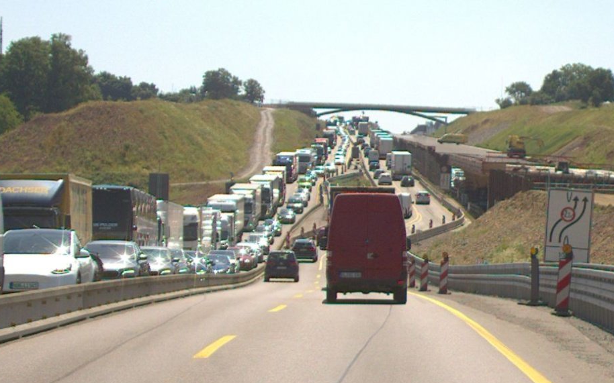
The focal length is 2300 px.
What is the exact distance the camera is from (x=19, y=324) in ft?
95.9

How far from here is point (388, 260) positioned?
54.1 meters

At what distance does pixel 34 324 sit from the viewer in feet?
101

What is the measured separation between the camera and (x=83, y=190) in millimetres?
70385
